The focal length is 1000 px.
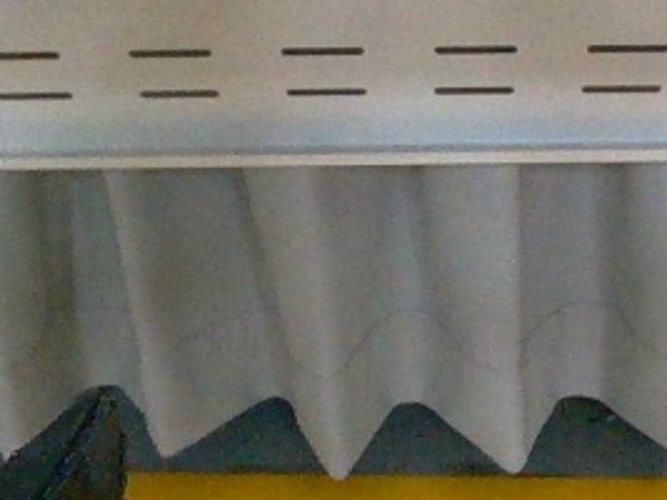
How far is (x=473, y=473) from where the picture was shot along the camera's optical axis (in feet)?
2.54

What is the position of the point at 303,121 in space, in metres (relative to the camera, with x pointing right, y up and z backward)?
(-0.018, 0.082, -0.630)

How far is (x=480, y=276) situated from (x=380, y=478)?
177 mm

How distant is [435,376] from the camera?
752 mm

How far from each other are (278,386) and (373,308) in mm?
97

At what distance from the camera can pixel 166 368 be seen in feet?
2.47

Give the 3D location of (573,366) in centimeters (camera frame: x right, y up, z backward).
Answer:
(18.1, -8.7, -74.6)

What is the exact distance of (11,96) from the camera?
24.00 inches

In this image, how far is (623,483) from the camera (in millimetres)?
778

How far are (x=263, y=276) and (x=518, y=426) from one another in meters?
0.23

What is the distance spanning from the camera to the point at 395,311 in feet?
2.60

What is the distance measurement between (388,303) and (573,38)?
0.981 feet

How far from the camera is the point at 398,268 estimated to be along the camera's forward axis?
796mm

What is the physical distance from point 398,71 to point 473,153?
0.318 ft

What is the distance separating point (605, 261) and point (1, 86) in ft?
1.55

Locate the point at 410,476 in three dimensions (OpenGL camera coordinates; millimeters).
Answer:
(62, -176, -793)

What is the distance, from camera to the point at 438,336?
773mm

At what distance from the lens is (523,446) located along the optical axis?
72.7cm
